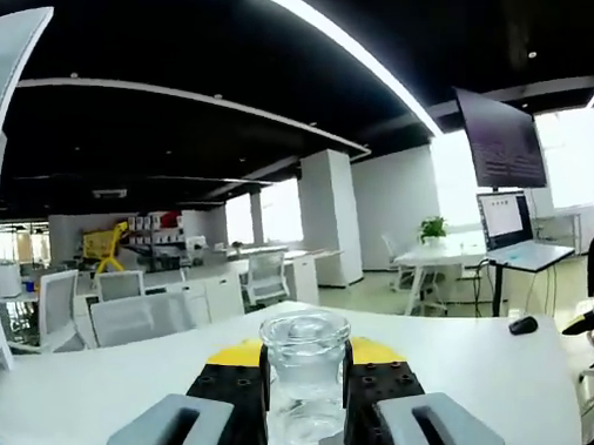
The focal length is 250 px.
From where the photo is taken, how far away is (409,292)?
3192mm

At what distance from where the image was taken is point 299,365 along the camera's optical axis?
0.302ft

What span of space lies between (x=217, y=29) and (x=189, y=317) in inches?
86.23

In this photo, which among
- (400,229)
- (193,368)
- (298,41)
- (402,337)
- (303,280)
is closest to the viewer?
(193,368)

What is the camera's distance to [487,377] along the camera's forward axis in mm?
329

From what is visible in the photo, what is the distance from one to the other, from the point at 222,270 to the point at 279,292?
71.8 centimetres

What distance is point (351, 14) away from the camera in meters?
1.57

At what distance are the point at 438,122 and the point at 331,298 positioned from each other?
11.535 feet

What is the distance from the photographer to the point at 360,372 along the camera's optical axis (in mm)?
71

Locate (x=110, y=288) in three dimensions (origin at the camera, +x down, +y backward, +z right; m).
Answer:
(0.530, -1.535, -1.502)

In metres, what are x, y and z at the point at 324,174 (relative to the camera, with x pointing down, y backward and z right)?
(-0.867, -4.408, 0.495)

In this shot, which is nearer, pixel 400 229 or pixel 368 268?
pixel 400 229

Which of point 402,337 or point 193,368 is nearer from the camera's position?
point 193,368

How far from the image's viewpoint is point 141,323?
805 mm

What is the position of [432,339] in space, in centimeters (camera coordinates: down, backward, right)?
(34.4, -58.6, 39.1)

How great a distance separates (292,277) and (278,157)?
2701mm

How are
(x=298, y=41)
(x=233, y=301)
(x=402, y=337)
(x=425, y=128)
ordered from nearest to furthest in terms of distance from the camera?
(x=402, y=337)
(x=298, y=41)
(x=233, y=301)
(x=425, y=128)

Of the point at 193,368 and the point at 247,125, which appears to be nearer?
the point at 193,368

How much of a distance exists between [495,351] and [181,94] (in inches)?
120.11

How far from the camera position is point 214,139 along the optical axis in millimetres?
3619

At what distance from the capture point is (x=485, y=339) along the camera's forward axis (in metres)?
0.48

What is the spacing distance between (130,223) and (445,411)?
6822 mm

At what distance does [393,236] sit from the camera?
191.66 inches
